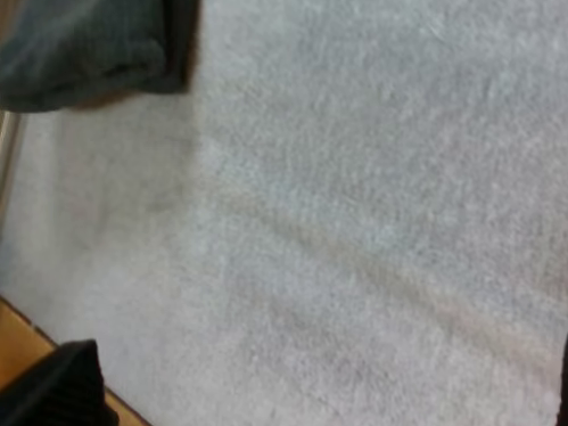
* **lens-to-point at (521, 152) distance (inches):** 10.7
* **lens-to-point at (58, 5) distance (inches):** 17.1
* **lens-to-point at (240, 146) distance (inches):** 15.1
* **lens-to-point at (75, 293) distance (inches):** 19.2
